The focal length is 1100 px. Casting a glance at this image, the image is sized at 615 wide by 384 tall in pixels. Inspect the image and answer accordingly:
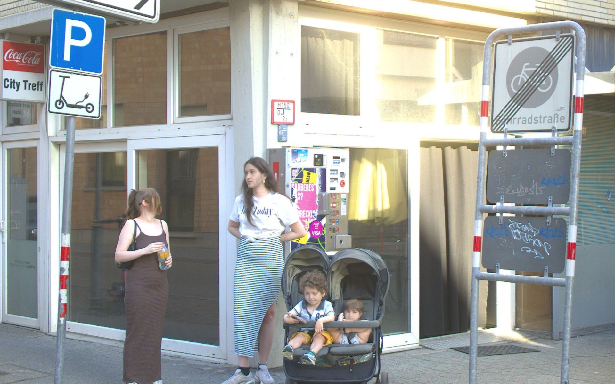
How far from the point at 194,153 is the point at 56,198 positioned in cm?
231

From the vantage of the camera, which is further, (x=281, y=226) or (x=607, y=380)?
(x=607, y=380)

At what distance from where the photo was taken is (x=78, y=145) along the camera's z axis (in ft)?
36.2

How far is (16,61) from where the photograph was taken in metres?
11.1

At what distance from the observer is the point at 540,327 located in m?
11.2

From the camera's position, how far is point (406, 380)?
891cm

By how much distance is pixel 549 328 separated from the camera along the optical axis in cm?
1112

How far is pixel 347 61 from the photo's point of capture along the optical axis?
26.4 m

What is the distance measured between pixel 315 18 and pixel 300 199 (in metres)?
1.71

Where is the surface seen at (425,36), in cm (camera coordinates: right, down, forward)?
(113, -142, 1033)

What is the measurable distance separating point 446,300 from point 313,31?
9.90 feet

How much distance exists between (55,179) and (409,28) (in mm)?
3980

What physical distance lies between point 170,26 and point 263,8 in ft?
4.78

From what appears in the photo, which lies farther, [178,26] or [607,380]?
[178,26]

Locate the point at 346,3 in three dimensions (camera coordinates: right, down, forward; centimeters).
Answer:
(34, -154, 920)

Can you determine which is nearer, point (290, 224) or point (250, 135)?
point (290, 224)

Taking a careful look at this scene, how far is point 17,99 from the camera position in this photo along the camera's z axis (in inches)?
436

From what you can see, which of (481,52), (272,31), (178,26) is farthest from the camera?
(481,52)

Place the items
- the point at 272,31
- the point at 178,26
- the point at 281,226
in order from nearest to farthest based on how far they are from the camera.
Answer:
the point at 281,226 < the point at 272,31 < the point at 178,26

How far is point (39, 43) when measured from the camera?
11403mm

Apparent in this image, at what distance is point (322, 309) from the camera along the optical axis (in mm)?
7509

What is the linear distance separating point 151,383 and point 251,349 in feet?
2.60

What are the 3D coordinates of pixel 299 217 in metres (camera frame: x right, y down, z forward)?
(-0.05, 0.22, 8.39)
